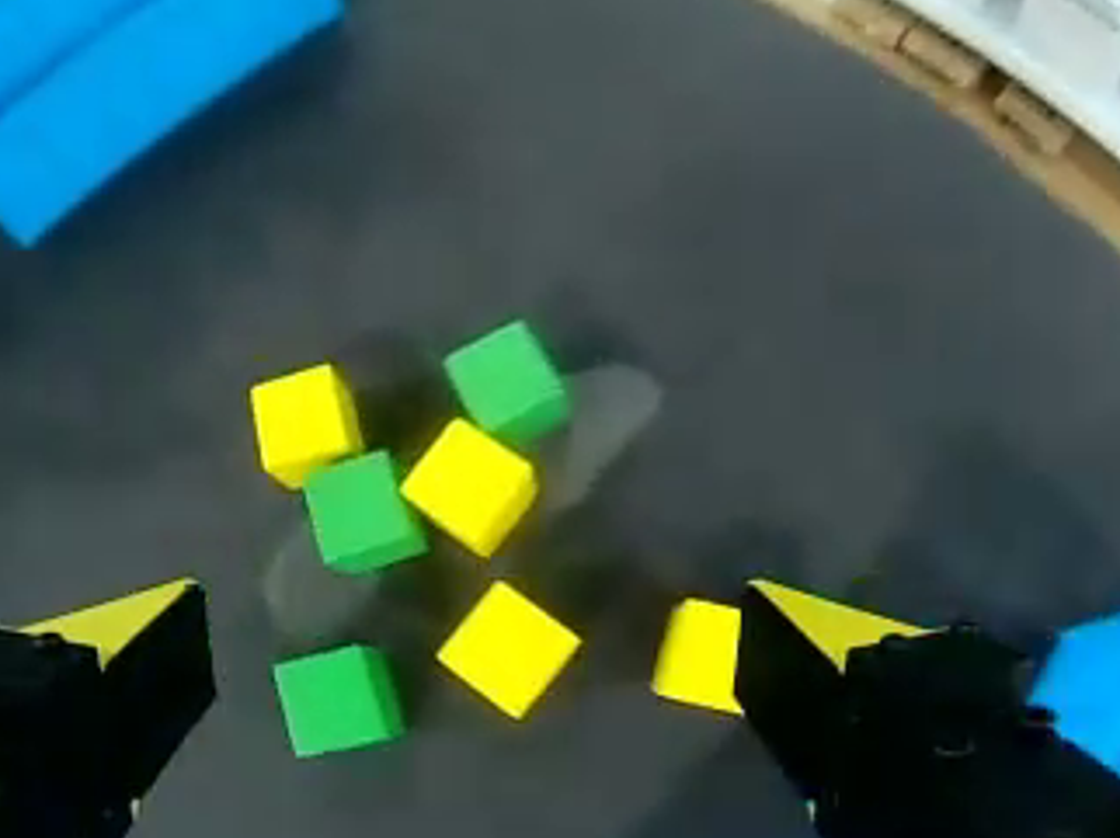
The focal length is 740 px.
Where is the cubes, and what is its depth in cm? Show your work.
Pixel: (471, 485)
Edges: (425, 449), (515, 520)
Span in the image = √((515 - 425)² + (520 - 449)²) = 115 px
Real span ≈ 3.6 cm
Depth = focal length · real span / span in the image = 740 · 3.6 / 115 = 23.2 cm
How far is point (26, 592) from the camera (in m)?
0.248
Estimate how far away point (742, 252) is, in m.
0.282
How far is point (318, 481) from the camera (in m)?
0.229
